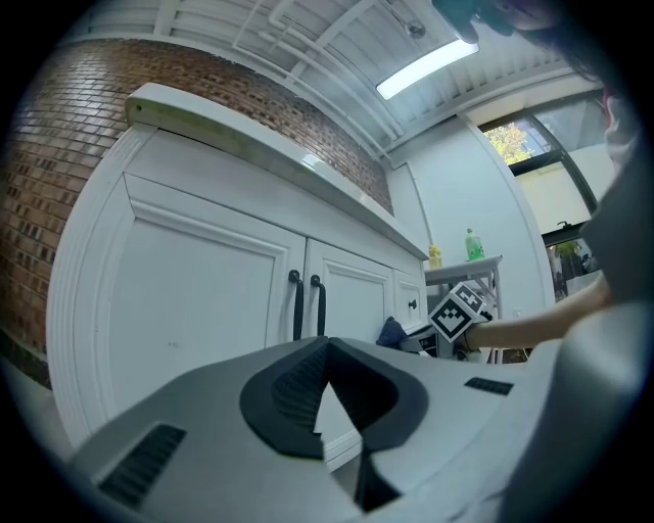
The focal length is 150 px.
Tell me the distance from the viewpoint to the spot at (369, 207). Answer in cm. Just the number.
35
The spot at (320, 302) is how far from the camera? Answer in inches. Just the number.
9
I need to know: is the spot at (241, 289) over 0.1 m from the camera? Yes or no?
Yes
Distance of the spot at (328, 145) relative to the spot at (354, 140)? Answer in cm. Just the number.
71
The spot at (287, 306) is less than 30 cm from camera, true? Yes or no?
Yes
